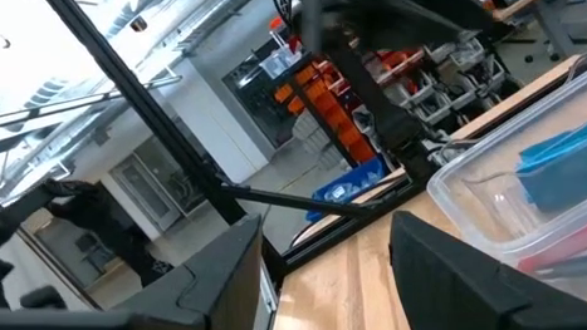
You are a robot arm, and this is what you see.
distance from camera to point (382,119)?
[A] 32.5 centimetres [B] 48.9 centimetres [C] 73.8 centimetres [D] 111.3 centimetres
C
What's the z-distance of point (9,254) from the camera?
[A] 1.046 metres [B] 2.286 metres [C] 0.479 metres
B
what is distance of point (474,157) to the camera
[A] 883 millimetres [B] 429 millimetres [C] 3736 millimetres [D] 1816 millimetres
B
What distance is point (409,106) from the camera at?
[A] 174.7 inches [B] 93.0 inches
B
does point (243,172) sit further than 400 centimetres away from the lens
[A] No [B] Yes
B
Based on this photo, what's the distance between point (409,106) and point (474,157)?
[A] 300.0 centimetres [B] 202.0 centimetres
B
